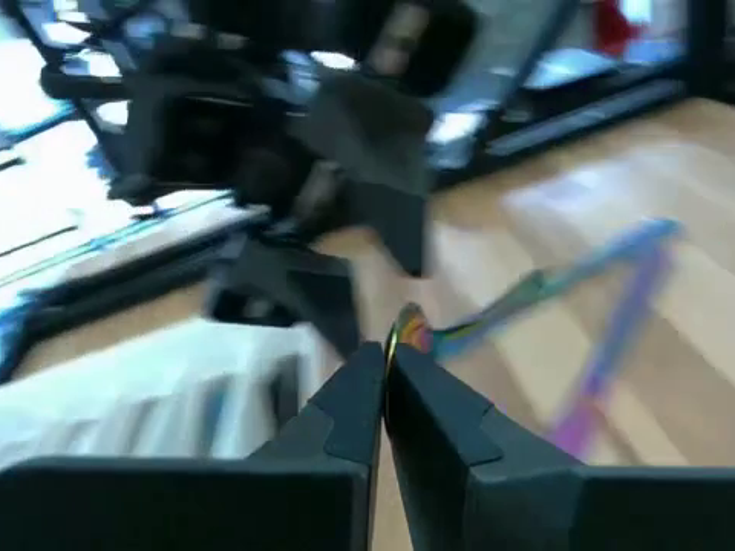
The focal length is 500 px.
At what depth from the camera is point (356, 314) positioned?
21.7cm

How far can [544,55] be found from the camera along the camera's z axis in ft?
1.45

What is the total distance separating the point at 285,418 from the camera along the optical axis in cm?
32.9

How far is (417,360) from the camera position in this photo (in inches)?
3.64

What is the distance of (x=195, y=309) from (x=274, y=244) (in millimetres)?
274

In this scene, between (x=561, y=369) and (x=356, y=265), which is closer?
(x=561, y=369)

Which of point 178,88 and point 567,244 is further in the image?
point 567,244

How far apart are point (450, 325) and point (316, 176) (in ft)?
0.57

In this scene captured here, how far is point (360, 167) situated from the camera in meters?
0.18

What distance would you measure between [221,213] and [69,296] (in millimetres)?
199

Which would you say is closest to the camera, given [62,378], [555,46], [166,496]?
[166,496]

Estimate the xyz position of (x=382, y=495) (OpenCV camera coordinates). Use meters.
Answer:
(0.008, 0.121, 0.272)

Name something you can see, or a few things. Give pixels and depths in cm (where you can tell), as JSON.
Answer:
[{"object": "silverware", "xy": [608, 256], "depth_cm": 35.9}, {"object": "tray", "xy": [153, 414], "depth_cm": 36.4}, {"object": "table", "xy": [703, 201], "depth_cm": 37.5}, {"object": "slim iridescent rainbow-metal utensil", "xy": [408, 325]}]

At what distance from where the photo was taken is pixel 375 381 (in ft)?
0.27

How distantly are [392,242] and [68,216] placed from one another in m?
3.43

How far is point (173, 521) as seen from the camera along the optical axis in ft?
0.11

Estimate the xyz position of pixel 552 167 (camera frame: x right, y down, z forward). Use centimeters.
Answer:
(17.1, -10.1, 47.2)

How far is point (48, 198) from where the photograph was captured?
114.57 inches
